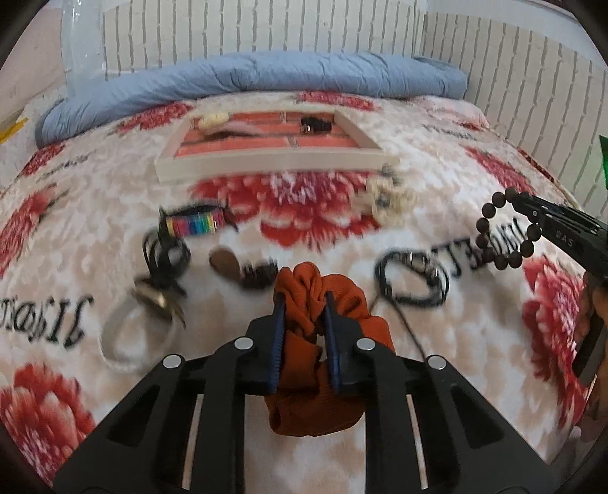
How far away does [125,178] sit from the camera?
28.0 cm

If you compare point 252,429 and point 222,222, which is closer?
point 252,429

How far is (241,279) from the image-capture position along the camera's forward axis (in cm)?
18.2

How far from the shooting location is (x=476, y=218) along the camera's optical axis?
10.85 inches

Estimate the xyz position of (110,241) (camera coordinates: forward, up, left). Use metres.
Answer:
(0.197, 0.001, 0.217)

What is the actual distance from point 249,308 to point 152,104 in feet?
2.70

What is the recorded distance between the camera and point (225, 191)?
26.8 cm

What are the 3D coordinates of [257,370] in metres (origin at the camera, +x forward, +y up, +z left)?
(0.066, -0.041, 0.015)

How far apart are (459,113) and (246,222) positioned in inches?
41.41

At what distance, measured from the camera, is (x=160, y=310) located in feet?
0.46

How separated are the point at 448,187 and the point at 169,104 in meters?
0.84

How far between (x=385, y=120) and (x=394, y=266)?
0.47 metres

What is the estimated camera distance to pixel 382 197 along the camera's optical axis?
263 mm

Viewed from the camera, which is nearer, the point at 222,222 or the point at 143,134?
the point at 222,222

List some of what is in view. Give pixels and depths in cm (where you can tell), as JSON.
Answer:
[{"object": "cream scrunchie", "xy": [391, 198], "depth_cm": 26.5}, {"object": "orange scrunchie", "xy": [319, 384], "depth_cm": 7.7}, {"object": "rainbow bracelet", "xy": [193, 224]}, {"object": "brown pendant", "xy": [228, 262], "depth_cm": 19.5}, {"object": "black cord bracelet", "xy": [414, 281]}, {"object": "blue rolled duvet", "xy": [258, 79], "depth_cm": 65.9}]

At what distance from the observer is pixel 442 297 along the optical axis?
0.583 ft

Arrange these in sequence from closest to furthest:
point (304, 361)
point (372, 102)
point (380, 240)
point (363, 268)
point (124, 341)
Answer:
point (304, 361) → point (124, 341) → point (363, 268) → point (380, 240) → point (372, 102)

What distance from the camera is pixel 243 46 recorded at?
839 mm
